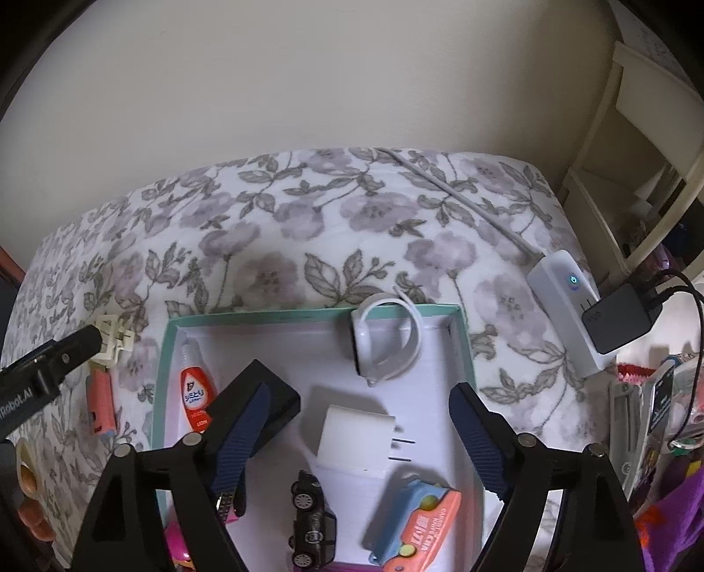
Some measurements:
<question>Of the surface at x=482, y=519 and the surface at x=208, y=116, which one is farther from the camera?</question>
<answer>the surface at x=208, y=116</answer>
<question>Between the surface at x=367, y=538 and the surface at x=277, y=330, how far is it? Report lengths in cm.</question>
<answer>16.9 cm</answer>
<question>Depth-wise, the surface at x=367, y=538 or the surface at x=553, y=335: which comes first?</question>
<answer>the surface at x=367, y=538</answer>
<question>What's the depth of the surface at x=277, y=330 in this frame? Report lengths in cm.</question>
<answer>20.0 cm</answer>
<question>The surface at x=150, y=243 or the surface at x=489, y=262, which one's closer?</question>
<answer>the surface at x=489, y=262</answer>
